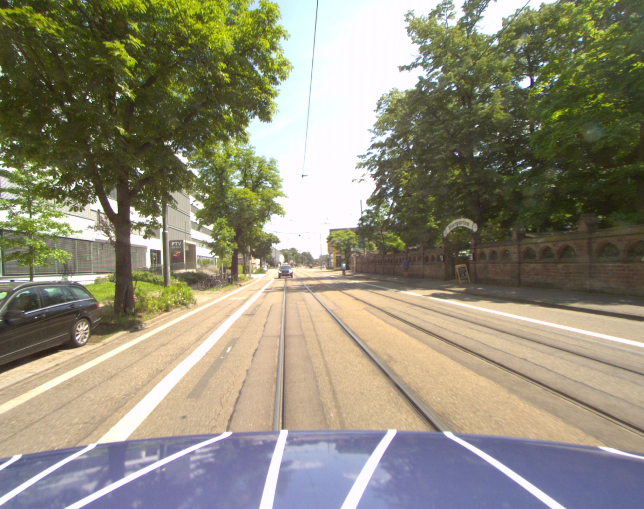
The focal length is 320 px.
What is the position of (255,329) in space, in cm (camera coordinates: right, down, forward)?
(-178, 195, 803)

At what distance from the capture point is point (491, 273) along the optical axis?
59.8 ft

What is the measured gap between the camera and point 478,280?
1941cm

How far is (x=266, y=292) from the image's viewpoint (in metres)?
19.2

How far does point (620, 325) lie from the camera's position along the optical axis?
8.44 metres

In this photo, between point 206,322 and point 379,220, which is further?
point 379,220

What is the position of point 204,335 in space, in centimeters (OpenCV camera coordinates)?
(-298, 202, 757)

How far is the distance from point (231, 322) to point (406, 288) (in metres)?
12.9

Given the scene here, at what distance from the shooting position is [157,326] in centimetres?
892

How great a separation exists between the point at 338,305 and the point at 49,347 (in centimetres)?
893

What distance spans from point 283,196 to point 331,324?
825 inches

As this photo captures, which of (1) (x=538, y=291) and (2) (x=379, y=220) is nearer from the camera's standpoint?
(1) (x=538, y=291)

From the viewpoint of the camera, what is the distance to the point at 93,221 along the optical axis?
2342 cm

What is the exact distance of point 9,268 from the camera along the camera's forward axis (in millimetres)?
15711

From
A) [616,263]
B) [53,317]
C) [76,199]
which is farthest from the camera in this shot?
[616,263]

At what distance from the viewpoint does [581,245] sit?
12.9 metres

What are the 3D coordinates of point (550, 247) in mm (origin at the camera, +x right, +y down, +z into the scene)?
(9218, -243, 14421)

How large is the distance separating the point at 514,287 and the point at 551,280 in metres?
1.94

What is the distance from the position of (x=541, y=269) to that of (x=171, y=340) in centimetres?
1508

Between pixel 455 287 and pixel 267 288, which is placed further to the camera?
pixel 267 288

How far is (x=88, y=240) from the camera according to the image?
22628 mm

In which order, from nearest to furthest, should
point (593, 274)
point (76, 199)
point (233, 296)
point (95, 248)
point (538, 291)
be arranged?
point (76, 199), point (593, 274), point (538, 291), point (233, 296), point (95, 248)

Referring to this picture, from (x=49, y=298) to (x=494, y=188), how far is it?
2405 centimetres
